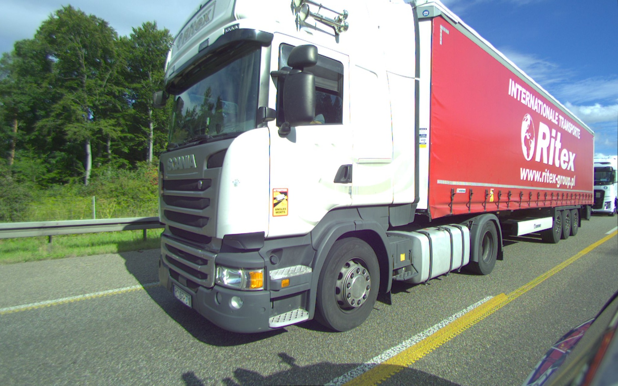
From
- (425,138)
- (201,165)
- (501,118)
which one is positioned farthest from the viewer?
(501,118)

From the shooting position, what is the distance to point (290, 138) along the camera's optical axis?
2922 millimetres

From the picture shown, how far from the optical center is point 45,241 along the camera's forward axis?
8973 millimetres

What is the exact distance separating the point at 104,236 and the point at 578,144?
15.7 metres

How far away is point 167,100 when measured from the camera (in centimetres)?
417

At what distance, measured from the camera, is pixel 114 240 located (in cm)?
890

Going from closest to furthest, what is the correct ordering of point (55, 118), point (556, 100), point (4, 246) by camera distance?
point (4, 246) < point (556, 100) < point (55, 118)

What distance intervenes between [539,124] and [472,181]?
13.2 feet

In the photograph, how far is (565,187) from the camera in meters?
9.32

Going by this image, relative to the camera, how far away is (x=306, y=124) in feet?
9.74

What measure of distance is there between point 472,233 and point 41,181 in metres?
58.0

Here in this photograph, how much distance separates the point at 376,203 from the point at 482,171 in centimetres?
280

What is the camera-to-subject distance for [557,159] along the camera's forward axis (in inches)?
345

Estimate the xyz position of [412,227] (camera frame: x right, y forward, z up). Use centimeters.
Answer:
(158, 470, -54)

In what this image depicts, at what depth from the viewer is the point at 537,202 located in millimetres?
7674

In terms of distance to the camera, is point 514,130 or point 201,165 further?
point 514,130

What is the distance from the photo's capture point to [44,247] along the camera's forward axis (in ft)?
24.0

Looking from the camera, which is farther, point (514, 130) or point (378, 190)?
point (514, 130)

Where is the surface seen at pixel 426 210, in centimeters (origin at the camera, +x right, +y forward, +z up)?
(169, 444, -29)

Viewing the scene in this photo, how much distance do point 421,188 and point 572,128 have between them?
914 cm

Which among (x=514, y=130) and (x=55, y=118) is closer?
(x=514, y=130)

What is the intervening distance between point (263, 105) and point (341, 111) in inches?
45.5

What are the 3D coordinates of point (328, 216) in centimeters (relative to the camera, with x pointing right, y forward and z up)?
(23, 317, -26)
